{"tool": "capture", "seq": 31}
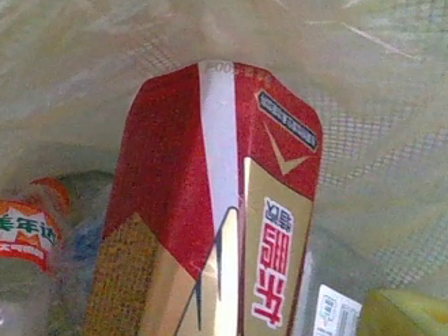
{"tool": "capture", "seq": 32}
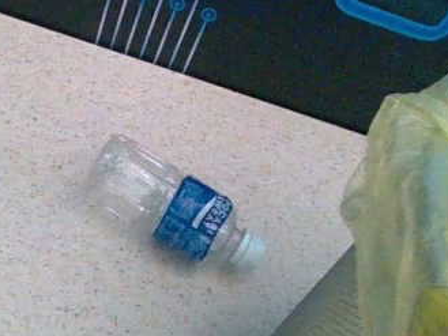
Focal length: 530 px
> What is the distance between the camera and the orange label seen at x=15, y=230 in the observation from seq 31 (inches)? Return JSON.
{"estimate_in": 9.3}
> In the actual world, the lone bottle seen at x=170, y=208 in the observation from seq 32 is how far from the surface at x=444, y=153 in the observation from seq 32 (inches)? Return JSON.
{"estimate_in": 10.3}
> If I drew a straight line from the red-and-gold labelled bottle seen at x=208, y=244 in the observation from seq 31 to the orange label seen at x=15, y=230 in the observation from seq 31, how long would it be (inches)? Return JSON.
{"estimate_in": 4.6}
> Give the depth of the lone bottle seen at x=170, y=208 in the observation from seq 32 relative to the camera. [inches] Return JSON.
{"estimate_in": 17.3}
